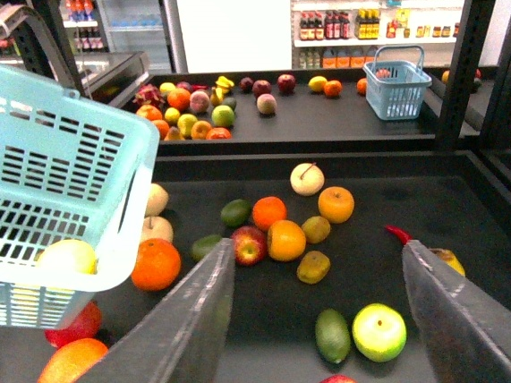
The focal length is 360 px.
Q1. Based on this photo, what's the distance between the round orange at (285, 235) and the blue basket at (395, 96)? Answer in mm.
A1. About 816 millimeters

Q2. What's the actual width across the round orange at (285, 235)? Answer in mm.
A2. About 78 millimeters

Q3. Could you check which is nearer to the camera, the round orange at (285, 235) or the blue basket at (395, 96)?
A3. The round orange

